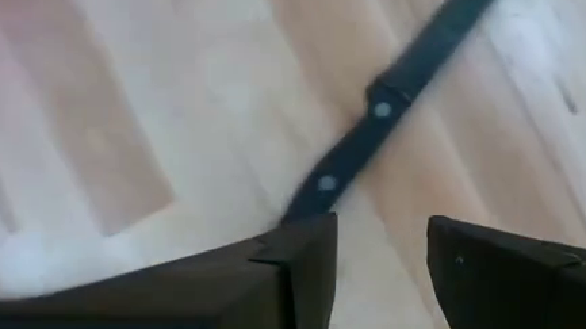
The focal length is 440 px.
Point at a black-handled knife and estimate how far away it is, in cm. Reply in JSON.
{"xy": [395, 88], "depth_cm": 19.1}
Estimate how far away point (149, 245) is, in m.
0.221
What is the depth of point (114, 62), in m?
0.218
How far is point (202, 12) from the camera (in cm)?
20.8
